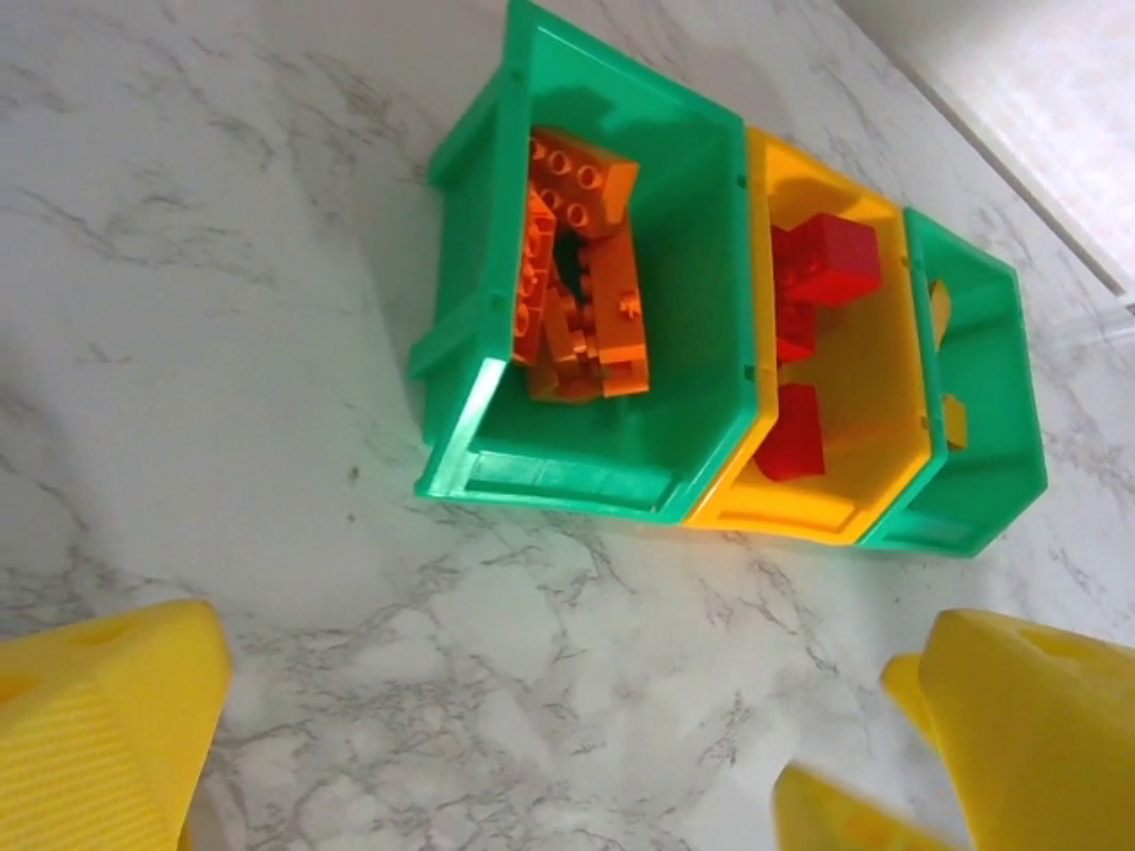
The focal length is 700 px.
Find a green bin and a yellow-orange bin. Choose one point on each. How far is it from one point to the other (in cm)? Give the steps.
Green bin: pixel (970, 491), depth ≈ 42.7 cm
Yellow-orange bin: pixel (864, 367), depth ≈ 36.6 cm
Difference across the image ≈ 11.8 cm
Depth difference = 42.7 − 36.6 = 6.1 cm
Total distance = √(difference across the image² + depth difference²) = √(11.8² + 6.1²) = 13.3 cm
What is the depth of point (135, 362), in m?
0.231
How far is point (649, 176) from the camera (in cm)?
33.2
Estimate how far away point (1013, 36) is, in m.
0.556
